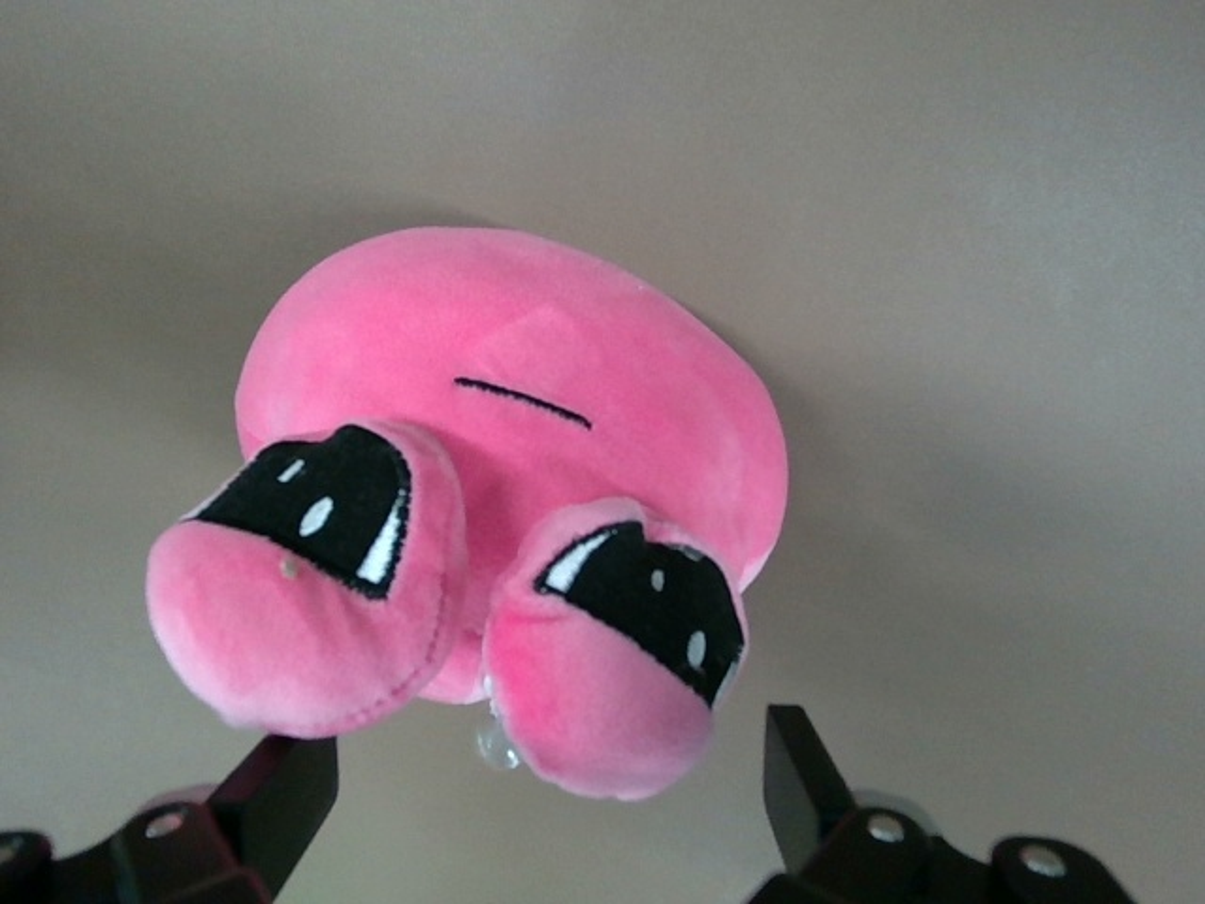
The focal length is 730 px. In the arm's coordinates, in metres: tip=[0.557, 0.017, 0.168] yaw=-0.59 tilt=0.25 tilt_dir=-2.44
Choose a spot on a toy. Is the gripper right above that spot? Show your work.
Toy: at (509, 494)
Going straight down, the gripper lands at: (604, 455)
Gap right in the picture ≈ -0.013 m
Gap up in the picture ≈ 0.047 m (measured parallel to the ground, though from here the point appears below the landing spot)
Picture right, in the arm's axes = (cos(yaw), sin(yaw)) = (cos(-0.59), sin(-0.59)) = (0.831, -0.556)
Picture up, in the arm's axes = (-sin(yaw), cos(yaw)) = (0.556, 0.831)
Move = gap right × picture right + gap up × picture up = -0.013 × (0.831, -0.556) + 0.047 × (0.556, 0.831) = (0.015, 0.046) m
Target = tip + move = (0.557, 0.017) + (0.015, 0.046) = (0.572, 0.063) m
Length of the move = √(0.015² + 0.046²) = 0.048 m
Lined up (within 0.02 m)? 0.048 ≥ 0.02, so no
